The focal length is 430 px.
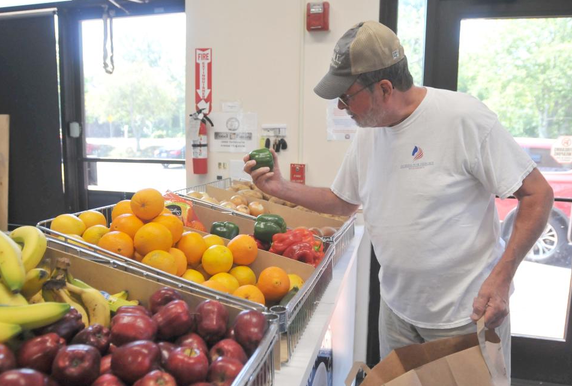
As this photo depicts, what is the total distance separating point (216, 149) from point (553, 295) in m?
2.42

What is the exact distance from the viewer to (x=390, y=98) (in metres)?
1.43

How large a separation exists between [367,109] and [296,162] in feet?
4.74

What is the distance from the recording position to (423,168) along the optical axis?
145cm

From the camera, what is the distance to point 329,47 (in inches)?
107

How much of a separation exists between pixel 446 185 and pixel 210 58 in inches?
80.5

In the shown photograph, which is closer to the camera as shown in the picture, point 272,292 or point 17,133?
point 272,292

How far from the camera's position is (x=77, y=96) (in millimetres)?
3547

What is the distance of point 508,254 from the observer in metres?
1.33

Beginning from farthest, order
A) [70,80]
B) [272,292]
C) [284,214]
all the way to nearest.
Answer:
[70,80]
[284,214]
[272,292]

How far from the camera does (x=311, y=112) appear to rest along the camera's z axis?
2793 mm

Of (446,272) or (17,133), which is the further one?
(17,133)

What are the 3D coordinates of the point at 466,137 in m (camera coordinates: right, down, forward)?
(0.58, -0.18, 1.39)

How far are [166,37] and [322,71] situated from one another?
137cm

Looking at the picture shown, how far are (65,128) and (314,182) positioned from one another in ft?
6.95

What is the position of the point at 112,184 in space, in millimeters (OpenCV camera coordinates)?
(-1456, -70, 3632)

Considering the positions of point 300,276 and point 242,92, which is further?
point 242,92

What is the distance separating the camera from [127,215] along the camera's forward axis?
57.5 inches

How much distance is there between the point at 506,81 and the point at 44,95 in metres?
3.40

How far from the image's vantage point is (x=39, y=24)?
136 inches

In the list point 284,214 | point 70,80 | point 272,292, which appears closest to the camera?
point 272,292

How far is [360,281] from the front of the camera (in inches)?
111

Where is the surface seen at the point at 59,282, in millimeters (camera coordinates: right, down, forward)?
(-513, 203, 981)
